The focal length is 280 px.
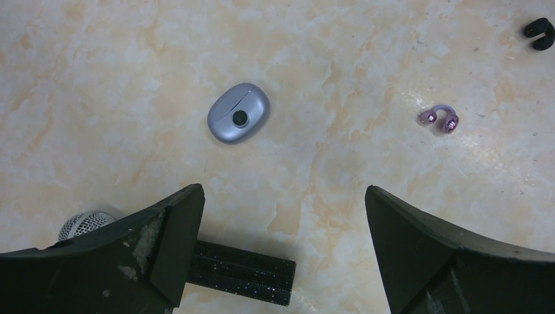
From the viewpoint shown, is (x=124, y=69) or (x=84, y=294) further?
(x=124, y=69)

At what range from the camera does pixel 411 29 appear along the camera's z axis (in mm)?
266

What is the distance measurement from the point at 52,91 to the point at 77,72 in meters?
0.04

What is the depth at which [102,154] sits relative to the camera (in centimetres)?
31.3

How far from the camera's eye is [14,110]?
33.4 cm

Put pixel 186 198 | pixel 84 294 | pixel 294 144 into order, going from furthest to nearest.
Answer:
pixel 294 144 → pixel 186 198 → pixel 84 294

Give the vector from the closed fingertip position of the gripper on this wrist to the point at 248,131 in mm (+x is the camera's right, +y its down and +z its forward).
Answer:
(-31, -43, 115)

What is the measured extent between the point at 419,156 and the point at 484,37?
4.86 inches

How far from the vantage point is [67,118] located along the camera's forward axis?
32.2 cm

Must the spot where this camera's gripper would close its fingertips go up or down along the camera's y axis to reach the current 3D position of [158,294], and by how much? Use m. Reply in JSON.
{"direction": "down", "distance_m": 0.029}

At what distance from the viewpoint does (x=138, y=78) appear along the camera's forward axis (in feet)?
1.02

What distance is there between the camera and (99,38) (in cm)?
32.0

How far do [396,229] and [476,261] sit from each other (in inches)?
1.73

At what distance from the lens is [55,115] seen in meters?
0.33

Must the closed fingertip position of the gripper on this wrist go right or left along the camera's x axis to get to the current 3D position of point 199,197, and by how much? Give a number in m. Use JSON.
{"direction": "left", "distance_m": 0.042}

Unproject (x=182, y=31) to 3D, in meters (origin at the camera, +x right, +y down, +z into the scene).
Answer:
(-0.108, -0.135, 0.304)

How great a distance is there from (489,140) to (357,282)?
6.98 inches

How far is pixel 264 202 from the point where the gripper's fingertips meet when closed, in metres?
0.14

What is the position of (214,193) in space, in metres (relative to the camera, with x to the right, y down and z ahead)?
(-0.069, 0.038, 0.290)

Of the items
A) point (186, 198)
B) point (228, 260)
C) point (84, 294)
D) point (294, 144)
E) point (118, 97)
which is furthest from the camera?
point (118, 97)

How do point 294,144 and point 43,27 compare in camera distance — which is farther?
point 43,27

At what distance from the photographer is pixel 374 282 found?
10.35 inches

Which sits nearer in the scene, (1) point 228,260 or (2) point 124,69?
(1) point 228,260

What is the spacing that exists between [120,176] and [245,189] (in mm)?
142

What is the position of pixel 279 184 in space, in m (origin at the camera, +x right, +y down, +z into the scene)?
(-0.003, 0.027, 0.280)

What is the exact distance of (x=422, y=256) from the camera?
8.7 cm

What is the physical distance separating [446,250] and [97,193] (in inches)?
13.54
